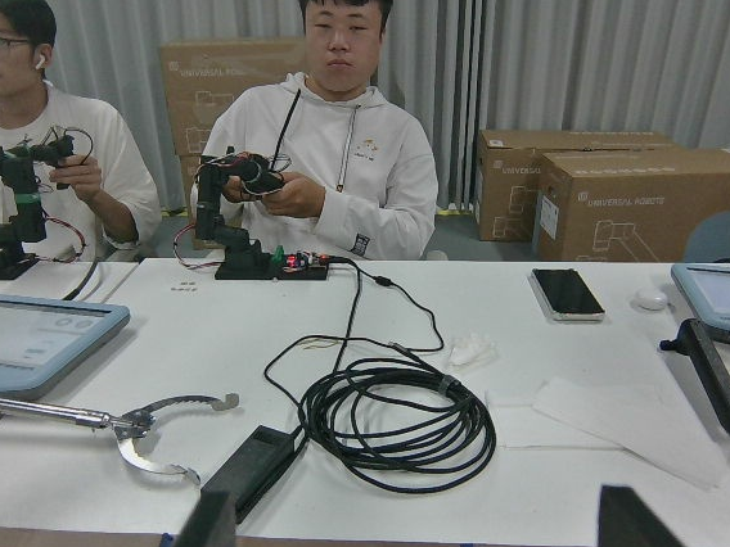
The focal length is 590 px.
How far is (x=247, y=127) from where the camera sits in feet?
4.552

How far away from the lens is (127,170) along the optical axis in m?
1.461

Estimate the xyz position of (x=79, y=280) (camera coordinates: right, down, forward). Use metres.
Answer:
(-0.496, 0.012, 1.037)

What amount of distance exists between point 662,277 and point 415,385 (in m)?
0.544

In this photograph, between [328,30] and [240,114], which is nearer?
[328,30]

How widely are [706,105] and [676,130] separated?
17.6 centimetres

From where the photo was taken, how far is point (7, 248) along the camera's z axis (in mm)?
1068

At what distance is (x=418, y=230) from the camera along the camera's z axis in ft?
4.484

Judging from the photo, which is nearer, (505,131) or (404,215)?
(404,215)

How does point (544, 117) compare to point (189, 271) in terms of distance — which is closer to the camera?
point (189, 271)

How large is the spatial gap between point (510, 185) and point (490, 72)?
59.7 cm

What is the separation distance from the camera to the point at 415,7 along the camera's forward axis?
280.9 centimetres

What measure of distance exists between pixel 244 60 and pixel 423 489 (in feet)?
7.779

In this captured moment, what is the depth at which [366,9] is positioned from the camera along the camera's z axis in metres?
1.192

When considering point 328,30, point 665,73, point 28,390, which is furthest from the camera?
point 665,73

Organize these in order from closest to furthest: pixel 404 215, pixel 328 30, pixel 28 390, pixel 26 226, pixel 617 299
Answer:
pixel 28 390
pixel 617 299
pixel 26 226
pixel 328 30
pixel 404 215

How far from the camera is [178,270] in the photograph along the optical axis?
3.545 feet

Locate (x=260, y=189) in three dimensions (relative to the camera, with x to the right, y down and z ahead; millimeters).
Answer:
(-193, -156, 1105)

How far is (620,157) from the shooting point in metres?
2.589

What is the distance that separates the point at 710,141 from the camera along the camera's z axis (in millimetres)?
3083

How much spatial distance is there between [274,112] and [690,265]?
0.918m

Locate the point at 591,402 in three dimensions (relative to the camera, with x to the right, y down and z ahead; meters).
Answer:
(0.280, 0.160, 0.728)

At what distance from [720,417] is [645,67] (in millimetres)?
2725
